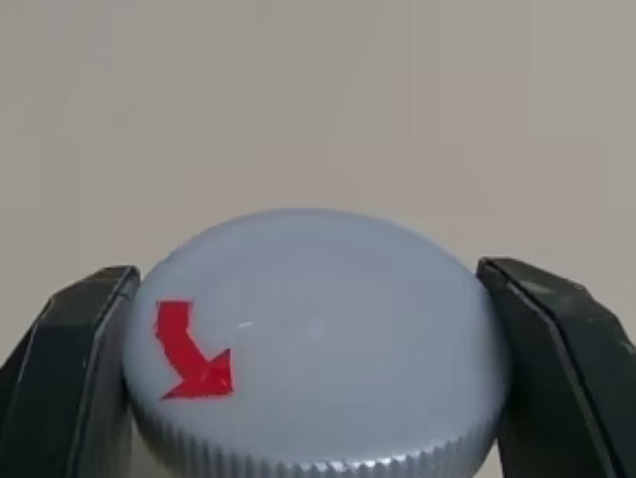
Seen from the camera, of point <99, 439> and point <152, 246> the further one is point <152, 246>.
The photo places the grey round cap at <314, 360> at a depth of 0.105 meters.
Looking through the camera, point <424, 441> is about 0.099 meters away.
